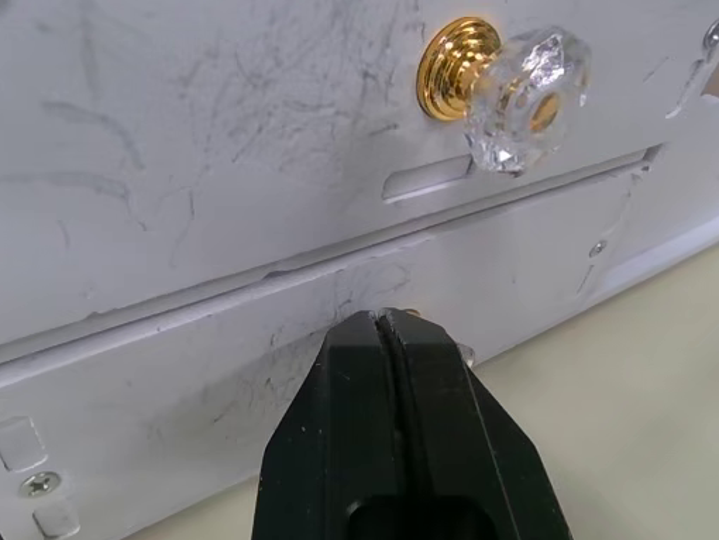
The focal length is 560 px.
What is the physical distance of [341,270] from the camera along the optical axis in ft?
0.291

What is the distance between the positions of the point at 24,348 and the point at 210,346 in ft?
0.081

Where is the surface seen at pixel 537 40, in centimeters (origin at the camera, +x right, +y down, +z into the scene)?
(2.1, -2.8, 6.9)

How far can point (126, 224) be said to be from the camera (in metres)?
0.063

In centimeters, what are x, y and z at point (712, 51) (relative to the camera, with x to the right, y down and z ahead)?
(7.0, -4.3, 11.5)

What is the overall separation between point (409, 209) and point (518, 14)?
1.22 inches

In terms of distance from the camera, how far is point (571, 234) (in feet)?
0.423

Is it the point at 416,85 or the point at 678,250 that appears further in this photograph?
the point at 678,250

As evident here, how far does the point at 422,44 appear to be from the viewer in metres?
0.073

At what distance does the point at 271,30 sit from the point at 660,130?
9.4cm

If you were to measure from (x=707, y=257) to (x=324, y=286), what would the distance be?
17.8 centimetres

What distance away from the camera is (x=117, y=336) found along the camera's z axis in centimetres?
7.3

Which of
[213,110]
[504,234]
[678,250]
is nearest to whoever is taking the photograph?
[213,110]

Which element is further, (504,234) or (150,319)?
(504,234)

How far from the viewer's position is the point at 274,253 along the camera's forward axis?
7.8 cm

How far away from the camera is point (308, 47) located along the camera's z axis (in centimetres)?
6.4

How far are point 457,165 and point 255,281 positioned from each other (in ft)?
0.120

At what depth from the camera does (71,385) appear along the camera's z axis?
7.2 cm

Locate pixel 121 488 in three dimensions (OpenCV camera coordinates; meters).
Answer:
(-0.040, 0.037, 0.090)

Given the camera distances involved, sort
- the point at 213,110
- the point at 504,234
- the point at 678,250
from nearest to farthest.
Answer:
the point at 213,110 → the point at 504,234 → the point at 678,250

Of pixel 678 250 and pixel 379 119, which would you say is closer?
pixel 379 119

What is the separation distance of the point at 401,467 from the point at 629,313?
0.140m

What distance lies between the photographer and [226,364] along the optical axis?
0.086m
